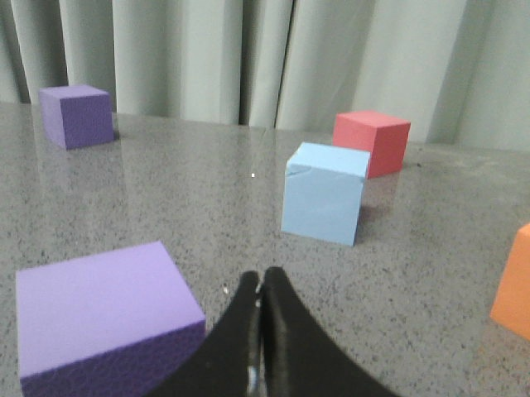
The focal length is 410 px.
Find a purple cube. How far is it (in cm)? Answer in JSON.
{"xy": [111, 320], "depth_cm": 14.9}
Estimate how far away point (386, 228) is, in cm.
35.7
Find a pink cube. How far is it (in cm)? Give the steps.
Pixel: (379, 134)
Opposite edges: (333, 136), (404, 151)
Size in the image = √((404 − 333)² + (151 − 136)²) = 73 px
Physical size ≈ 8.4 cm
Distance = focal length × physical size ÷ size in the image = 410 × 8.4 ÷ 73 = 47.2 cm
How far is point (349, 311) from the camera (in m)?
0.253
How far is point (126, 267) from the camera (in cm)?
17.8
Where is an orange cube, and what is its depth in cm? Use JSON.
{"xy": [510, 310], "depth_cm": 24.6}
